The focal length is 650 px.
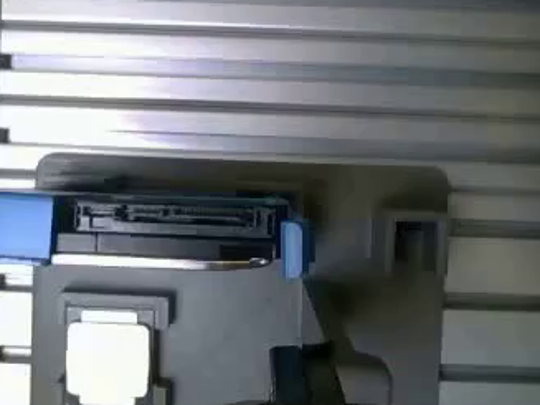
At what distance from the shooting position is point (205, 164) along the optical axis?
342 millimetres

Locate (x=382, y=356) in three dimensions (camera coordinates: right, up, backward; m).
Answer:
(0.059, -0.081, -0.347)

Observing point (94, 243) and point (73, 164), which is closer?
point (94, 243)

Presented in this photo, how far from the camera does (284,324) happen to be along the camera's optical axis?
345mm

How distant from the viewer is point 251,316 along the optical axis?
34.4cm

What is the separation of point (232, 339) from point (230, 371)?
1.7cm

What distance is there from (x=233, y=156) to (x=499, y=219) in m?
0.146

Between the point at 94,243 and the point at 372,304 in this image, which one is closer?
the point at 94,243

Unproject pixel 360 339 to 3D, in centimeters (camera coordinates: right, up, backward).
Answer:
(4.8, -7.2, -34.6)

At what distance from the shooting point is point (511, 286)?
1.151 feet

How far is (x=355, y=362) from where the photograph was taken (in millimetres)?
201

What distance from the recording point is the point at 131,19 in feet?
1.110

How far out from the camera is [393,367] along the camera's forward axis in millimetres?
347

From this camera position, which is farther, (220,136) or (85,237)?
(220,136)

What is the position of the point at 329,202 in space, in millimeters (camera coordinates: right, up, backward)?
(31, 0, -342)

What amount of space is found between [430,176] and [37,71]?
217 mm

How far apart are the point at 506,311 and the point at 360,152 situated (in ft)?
0.379

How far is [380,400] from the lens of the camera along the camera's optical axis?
194 millimetres

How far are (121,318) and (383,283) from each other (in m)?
0.137

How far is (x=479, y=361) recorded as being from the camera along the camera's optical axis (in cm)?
35.4

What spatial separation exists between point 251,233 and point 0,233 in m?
0.074
